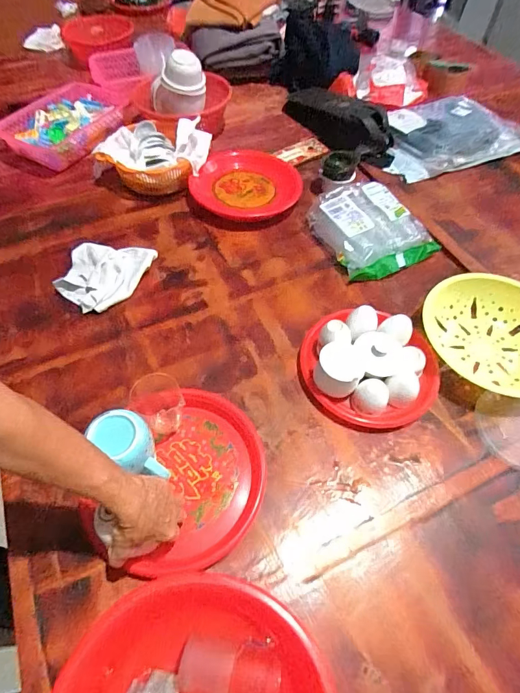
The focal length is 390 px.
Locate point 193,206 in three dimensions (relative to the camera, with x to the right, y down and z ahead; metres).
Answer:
(-0.156, -0.330, 0.924)

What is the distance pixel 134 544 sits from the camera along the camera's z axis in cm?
42.9

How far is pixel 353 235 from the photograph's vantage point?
0.797 metres

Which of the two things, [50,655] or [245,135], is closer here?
[50,655]

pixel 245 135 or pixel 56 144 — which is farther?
pixel 245 135

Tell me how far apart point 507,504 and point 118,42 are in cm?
164.8

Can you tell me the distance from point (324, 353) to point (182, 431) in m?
0.254

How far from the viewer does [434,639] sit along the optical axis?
476 millimetres

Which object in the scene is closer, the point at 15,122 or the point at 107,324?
the point at 107,324

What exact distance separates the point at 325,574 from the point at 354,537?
0.207 ft

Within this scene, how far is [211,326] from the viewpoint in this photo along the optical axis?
73.4 cm

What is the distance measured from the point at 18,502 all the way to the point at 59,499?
0.192 ft

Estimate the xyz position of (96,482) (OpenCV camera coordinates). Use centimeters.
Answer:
(-15.6, 13.0, 37.5)

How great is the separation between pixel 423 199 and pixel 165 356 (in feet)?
2.316

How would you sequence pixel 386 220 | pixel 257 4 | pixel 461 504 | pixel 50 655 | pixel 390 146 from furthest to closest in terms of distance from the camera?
pixel 257 4, pixel 390 146, pixel 386 220, pixel 461 504, pixel 50 655

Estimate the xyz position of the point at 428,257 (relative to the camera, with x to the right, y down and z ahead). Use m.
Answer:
(0.357, -0.189, 0.833)

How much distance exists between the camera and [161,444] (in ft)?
1.981

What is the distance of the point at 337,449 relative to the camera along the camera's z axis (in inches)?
23.85

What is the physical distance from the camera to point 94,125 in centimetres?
104.3

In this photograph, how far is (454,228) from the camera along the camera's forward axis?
88.4 centimetres

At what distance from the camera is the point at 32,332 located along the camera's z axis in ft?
2.415

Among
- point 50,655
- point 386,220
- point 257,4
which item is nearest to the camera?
point 50,655

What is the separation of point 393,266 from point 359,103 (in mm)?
547
